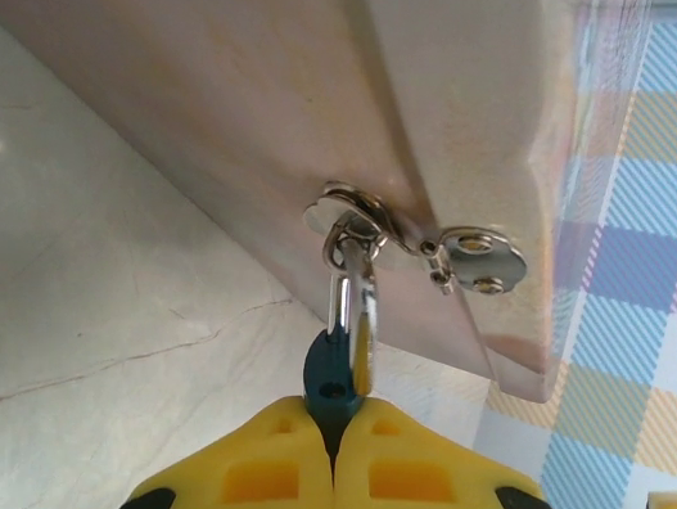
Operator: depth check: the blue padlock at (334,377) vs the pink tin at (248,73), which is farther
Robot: blue padlock
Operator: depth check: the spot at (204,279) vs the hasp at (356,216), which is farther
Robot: spot at (204,279)
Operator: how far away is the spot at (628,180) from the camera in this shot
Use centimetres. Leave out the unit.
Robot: 62.2
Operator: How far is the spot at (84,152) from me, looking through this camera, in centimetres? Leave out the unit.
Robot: 9.7
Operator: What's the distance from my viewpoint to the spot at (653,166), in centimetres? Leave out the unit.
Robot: 61.2
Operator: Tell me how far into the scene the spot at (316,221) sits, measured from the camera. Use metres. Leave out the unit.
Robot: 0.086
